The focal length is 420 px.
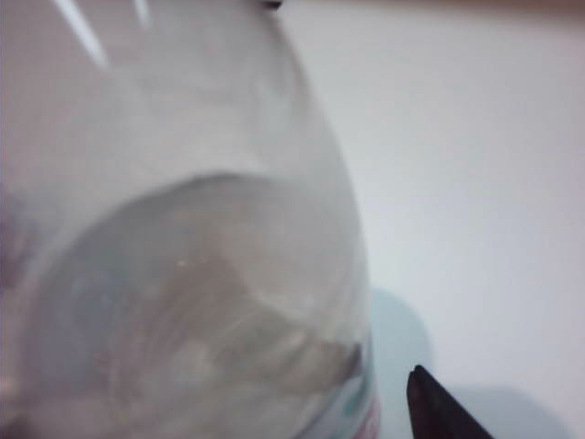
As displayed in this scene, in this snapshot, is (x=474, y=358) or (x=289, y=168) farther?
(x=289, y=168)

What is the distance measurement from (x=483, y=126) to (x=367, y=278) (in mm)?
125

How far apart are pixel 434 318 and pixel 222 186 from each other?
154mm

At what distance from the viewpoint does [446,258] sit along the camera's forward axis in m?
0.210

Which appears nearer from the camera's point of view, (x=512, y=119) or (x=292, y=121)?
(x=512, y=119)

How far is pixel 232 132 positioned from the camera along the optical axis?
30.4 cm

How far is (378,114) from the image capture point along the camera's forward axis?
0.920 feet

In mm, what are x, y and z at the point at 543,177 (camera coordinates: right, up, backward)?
(136, 23, -227)

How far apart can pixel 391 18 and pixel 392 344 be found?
271 millimetres

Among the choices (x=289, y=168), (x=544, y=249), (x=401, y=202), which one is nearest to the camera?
(x=544, y=249)

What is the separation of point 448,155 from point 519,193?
0.045m

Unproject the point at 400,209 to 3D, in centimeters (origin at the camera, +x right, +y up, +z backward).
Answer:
(6.0, 0.6, -23.2)

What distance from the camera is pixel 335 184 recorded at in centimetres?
26.1

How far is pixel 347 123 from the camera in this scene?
0.923 feet

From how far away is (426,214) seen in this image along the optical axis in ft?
0.744

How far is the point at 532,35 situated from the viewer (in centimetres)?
29.8

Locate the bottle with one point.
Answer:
(181, 237)

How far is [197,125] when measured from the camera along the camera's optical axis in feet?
1.029
